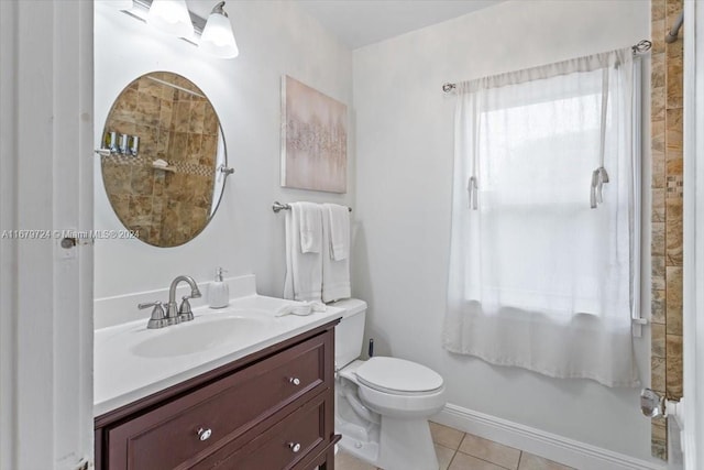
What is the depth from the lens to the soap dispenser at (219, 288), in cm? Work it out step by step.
Opposite edges: (218, 267), (218, 308)
True size parallel to the image plane ~ 16.7 cm
Apparent size = 308 - 267 = 41 px
Focal length ~ 350 px
Distance = focal length * true size / apparent size = 350 * 16.7 / 41 = 142.6 cm
